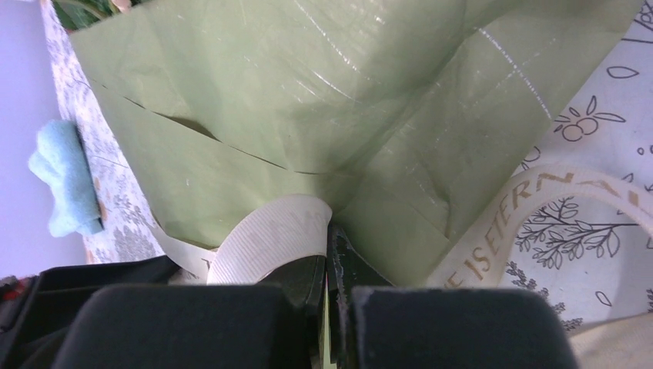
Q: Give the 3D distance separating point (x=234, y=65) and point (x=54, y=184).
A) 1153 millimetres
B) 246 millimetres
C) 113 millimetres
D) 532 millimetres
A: D
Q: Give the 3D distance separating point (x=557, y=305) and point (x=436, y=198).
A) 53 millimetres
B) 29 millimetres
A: A
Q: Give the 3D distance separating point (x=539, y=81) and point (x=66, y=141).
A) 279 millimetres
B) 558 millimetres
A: B
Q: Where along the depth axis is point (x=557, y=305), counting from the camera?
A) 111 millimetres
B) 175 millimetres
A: A
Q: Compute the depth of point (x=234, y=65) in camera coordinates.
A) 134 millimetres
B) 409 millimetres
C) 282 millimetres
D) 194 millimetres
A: A
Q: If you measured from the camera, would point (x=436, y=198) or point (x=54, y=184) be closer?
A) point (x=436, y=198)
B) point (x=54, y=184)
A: A
